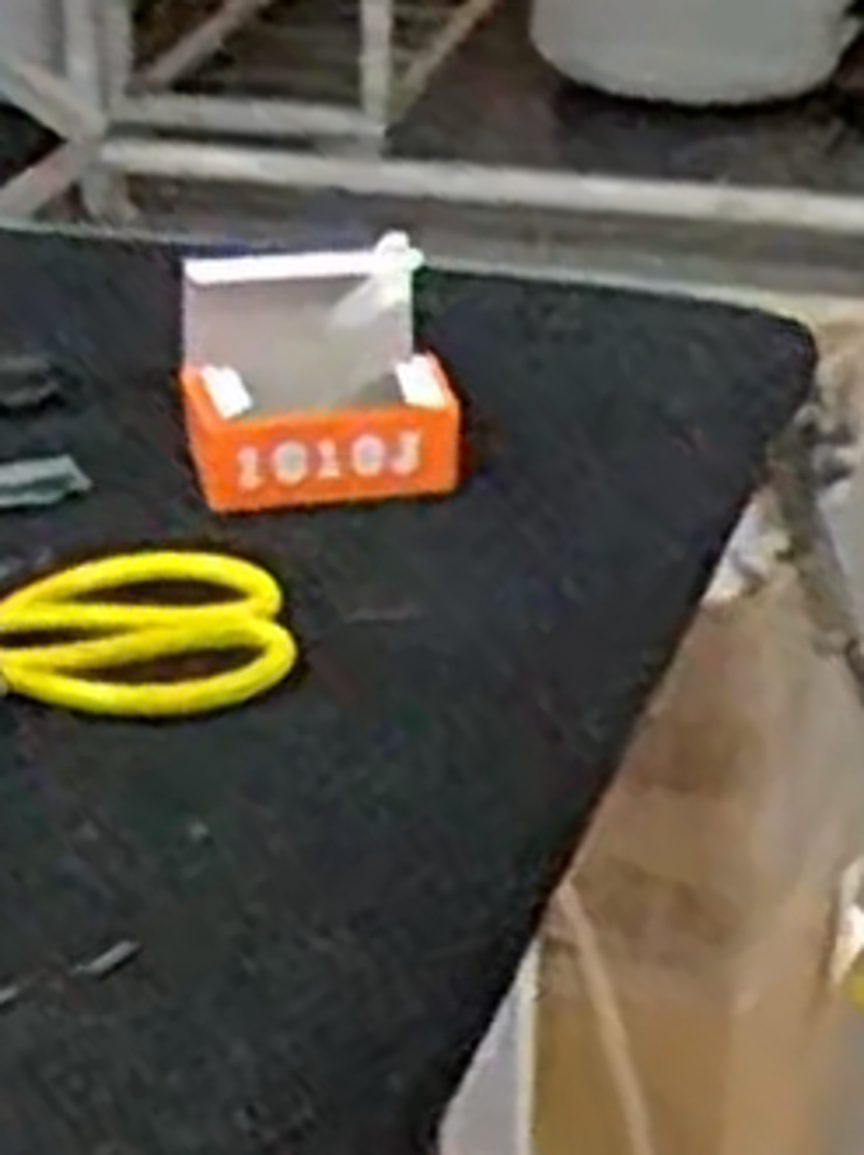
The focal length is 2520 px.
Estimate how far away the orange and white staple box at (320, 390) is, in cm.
103.5
